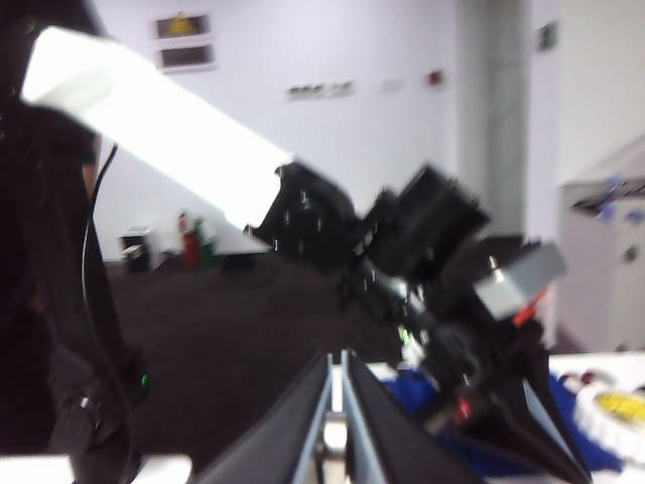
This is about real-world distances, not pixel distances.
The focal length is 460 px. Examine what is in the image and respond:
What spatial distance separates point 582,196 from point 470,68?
5.092 ft

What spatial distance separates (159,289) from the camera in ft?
10.689

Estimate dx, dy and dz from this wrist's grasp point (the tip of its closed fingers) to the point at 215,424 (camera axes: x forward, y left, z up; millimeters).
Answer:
(1644, 418, -654)

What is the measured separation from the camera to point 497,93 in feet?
10.149

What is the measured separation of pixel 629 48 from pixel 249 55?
240.4 cm

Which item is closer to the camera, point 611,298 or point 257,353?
point 611,298

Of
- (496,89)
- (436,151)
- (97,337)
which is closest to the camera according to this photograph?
(97,337)

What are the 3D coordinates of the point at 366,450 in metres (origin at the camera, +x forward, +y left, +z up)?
(0.064, -0.005, -0.029)

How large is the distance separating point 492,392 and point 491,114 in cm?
317.7

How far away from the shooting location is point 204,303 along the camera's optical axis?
294.2 cm

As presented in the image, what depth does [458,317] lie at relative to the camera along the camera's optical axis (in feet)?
0.963

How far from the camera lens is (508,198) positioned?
10.604ft

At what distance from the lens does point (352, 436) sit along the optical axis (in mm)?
73

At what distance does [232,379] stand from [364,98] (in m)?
2.250

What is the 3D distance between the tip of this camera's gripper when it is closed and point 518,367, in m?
0.256

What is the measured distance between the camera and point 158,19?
326.4 cm

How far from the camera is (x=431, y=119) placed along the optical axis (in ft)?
11.123

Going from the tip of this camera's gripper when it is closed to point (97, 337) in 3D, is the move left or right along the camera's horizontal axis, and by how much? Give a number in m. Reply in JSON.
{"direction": "left", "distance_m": 0.177}

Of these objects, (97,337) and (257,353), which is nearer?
(97,337)

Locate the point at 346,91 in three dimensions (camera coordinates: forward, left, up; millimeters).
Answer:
(3370, -131, 1099)

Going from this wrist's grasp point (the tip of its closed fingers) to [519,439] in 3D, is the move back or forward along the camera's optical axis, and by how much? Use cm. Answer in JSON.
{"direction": "forward", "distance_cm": 19.5}

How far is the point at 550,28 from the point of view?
183.4cm

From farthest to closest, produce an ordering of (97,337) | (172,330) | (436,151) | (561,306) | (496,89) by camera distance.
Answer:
(436,151), (496,89), (172,330), (561,306), (97,337)

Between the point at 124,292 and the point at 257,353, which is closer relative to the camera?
the point at 257,353

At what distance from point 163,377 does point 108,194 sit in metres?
2.076

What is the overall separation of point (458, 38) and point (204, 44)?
177.6 centimetres

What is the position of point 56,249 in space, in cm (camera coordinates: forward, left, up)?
(34.9, 20.5, -0.6)
